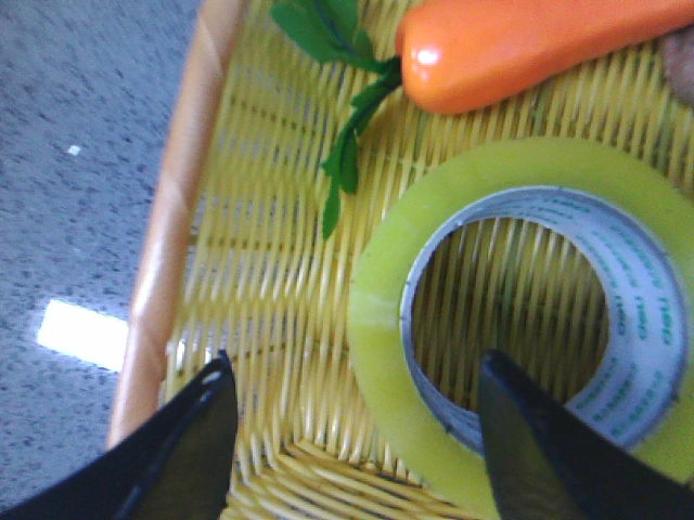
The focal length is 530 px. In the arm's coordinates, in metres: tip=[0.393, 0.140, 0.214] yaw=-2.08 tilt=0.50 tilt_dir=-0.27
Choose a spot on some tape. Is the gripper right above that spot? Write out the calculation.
Tape: pixel (589, 192)
Spot straight below the gripper: (369, 374)
Offset right in the image ≈ 0.065 m
Offset up in the image ≈ 0.051 m
Image right, in the arm's axes = (cos(yaw), sin(yaw)) = (cos(-2.08), sin(-2.08)) = (-0.487, -0.873)
Image up, in the arm's axes = (-sin(yaw), cos(yaw)) = (0.873, -0.487)
Move = offset right × image right + offset up × image up = 0.065 × (-0.487, -0.873) + 0.051 × (0.873, -0.487) = (0.013, -0.082) m
New position = tip + move = (0.393, 0.140) + (0.013, -0.082) = (0.406, 0.058) m
Length of the move = √(0.013² + (-0.082)²) = 0.083 m
Lined up (within 0.02 m)? 0.083 ≥ 0.02, so no
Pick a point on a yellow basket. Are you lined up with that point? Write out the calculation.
Yellow basket: pixel (242, 276)
Spot straight below the gripper: (369, 374)
Offset right in the image ≈ -0.044 m
Offset up in the image ≈ 0.032 m
Image right, in the arm's axes = (cos(yaw), sin(yaw)) = (cos(-2.08), sin(-2.08)) = (-0.487, -0.873)
Image up, in the arm's axes = (-sin(yaw), cos(yaw)) = (0.873, -0.487)
Move = offset right × image right + offset up × image up = -0.044 × (-0.487, -0.873) + 0.032 × (0.873, -0.487) = (0.049, 0.023) m
New position = tip + move = (0.393, 0.140) + (0.049, 0.023) = (0.442, 0.163) m
Length of the move = √(0.049² + 0.023²) = 0.054 m
Lined up (within 0.02 m)? 0.054 ≥ 0.02, so no
